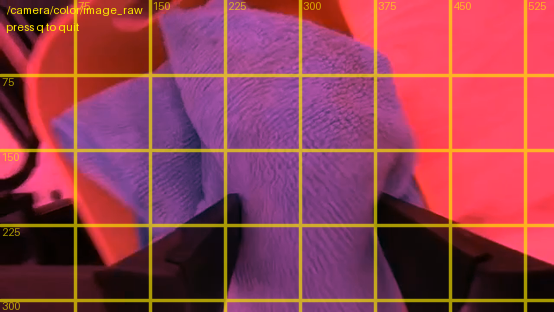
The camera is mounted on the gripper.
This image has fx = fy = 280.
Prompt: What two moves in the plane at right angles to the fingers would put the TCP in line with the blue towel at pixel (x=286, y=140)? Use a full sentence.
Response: The sideways and vertical offset from the gripper's axis to the blue towel at pixel (x=286, y=140) is 0.3 inches left and 1.2 inches up.

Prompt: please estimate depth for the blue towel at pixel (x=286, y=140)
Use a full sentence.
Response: The depth at the blue towel at pixel (x=286, y=140) is 3.5 inches.

